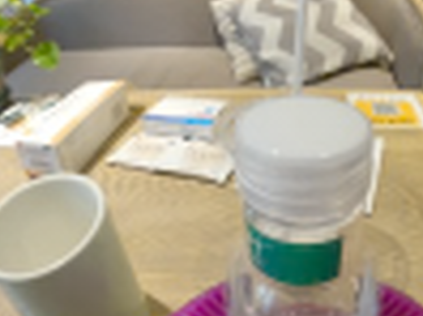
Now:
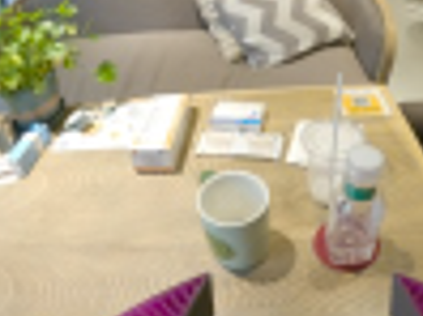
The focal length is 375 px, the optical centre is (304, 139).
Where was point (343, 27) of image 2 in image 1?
[380, 46]
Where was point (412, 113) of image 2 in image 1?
out of view
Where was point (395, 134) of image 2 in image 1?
out of view
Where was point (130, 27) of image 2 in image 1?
[140, 41]
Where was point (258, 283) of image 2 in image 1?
out of view
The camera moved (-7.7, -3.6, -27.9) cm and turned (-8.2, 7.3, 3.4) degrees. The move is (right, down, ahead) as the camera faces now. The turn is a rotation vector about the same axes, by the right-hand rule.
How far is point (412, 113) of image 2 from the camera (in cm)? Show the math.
Same point in image 1: out of view, so can't triangulate
Depth by eye ≈ 93.0 cm
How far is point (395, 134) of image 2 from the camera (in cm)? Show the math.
Same point in image 1: out of view, so can't triangulate
Depth by eye ≈ 68.1 cm
